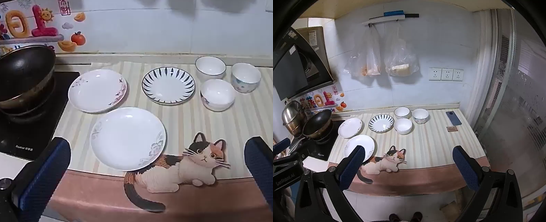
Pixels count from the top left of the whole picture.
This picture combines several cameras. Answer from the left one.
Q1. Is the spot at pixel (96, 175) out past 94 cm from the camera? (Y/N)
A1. N.

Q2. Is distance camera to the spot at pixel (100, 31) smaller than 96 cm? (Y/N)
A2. Y.

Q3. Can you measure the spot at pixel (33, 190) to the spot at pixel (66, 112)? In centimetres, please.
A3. 59.8

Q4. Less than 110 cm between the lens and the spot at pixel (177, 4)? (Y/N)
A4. Y.

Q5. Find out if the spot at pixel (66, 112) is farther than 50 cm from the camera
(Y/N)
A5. Y.

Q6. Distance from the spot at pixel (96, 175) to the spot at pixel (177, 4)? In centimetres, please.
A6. 55.4

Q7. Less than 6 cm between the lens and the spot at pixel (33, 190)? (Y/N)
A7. N.

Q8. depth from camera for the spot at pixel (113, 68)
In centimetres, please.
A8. 77.3

